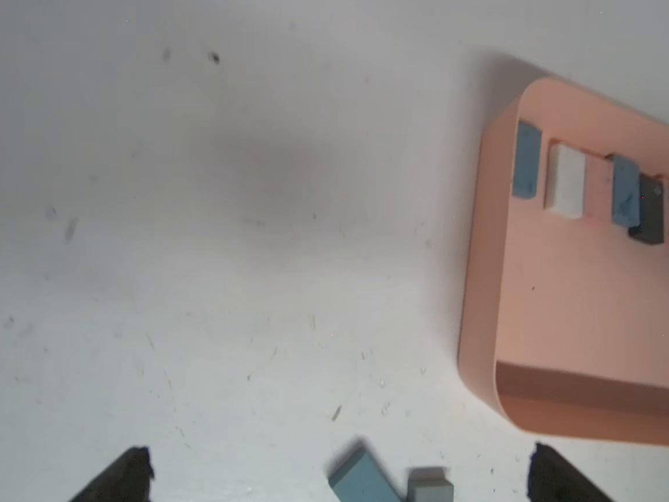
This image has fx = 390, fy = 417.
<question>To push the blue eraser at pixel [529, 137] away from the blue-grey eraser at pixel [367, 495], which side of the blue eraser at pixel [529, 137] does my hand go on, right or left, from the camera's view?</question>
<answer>Left</answer>
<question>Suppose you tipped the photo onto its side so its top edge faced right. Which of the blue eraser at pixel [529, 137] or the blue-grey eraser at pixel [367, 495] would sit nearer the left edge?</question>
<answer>The blue-grey eraser</answer>
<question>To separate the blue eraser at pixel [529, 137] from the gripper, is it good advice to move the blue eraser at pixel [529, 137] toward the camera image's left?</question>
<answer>No</answer>
